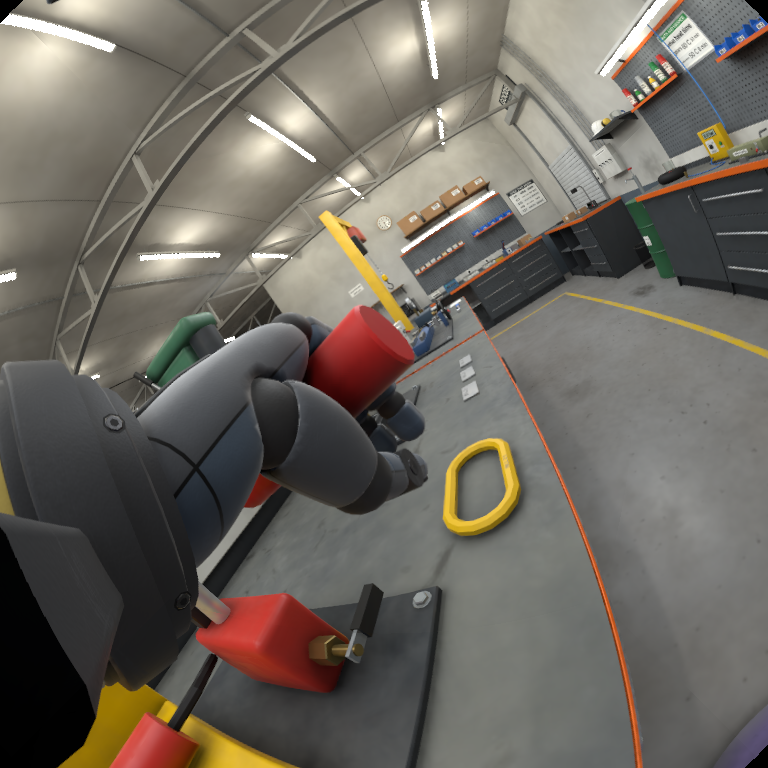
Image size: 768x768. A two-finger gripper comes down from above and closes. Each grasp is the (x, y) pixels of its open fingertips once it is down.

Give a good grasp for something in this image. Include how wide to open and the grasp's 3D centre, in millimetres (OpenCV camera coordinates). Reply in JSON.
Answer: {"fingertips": [[497, 477], [524, 464]], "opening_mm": 38, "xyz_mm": [162, 112, 373]}

